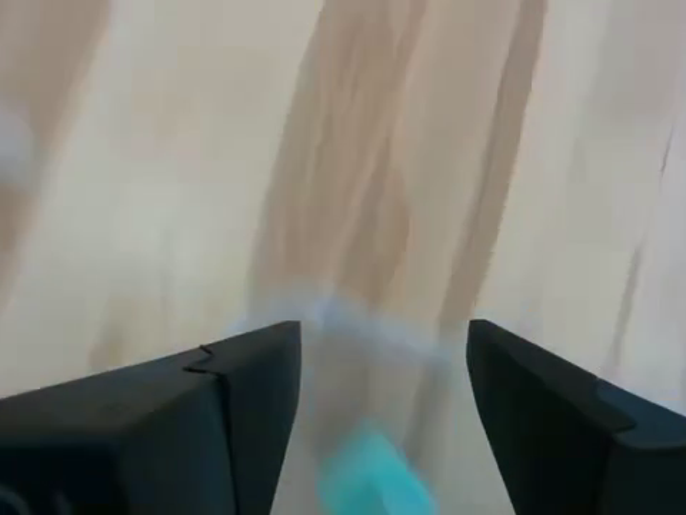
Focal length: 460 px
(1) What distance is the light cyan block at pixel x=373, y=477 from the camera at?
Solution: 20.4 centimetres.
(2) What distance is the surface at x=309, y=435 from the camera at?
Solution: 20.2 centimetres.
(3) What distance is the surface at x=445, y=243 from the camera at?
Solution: 21.8 centimetres.
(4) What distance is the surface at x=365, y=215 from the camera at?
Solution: 21.5 centimetres.
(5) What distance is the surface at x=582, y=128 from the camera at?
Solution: 23.3 centimetres.
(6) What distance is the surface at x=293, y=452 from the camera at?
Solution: 20.0 centimetres.
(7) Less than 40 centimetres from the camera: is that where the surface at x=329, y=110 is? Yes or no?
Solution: Yes.
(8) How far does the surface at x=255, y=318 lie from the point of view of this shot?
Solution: 20.4 centimetres.
